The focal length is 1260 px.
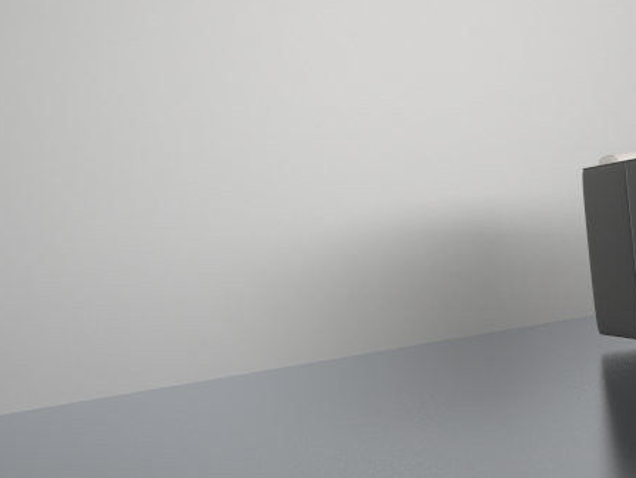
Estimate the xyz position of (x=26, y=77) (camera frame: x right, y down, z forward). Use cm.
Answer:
(-102, -57, 456)

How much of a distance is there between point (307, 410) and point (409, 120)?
2098mm

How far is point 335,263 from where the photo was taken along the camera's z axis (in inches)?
207

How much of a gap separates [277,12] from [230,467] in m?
2.67

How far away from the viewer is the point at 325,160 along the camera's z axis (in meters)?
5.25

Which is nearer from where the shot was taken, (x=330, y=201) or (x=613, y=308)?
(x=613, y=308)

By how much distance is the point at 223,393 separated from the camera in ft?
14.4

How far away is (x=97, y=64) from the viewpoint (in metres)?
4.71

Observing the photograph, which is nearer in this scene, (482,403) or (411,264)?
(482,403)

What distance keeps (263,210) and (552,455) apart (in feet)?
8.65

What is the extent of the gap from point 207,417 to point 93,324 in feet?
3.28

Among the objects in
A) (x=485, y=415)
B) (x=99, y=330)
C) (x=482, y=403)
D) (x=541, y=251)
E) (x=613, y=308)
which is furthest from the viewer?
(x=541, y=251)

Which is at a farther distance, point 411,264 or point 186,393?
point 411,264

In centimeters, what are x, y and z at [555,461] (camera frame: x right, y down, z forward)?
(48, 45, 253)

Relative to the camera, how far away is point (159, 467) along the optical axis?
119 inches

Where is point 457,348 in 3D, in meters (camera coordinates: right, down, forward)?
(0.56, 0.44, 5.10)

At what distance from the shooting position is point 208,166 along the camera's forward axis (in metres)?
4.95

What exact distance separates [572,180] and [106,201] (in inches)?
95.4

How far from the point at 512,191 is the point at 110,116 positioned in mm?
2013

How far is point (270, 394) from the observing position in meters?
4.21

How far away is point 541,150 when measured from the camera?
5949 millimetres

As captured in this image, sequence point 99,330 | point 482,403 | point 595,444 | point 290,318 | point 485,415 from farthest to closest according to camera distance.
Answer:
point 290,318
point 99,330
point 482,403
point 485,415
point 595,444

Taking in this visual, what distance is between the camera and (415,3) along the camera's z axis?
5.56 metres
